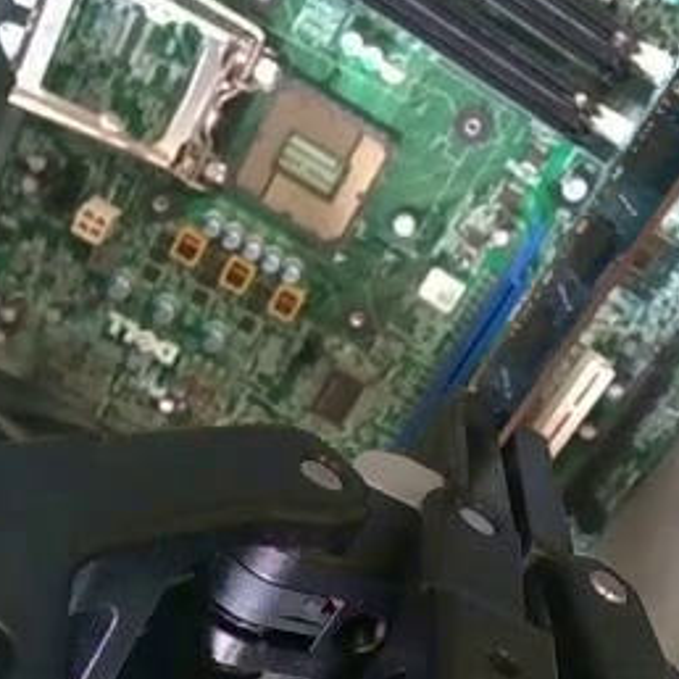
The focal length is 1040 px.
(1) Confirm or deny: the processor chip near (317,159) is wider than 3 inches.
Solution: Nope
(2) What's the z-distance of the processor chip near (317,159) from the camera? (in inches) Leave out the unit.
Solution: 13.3
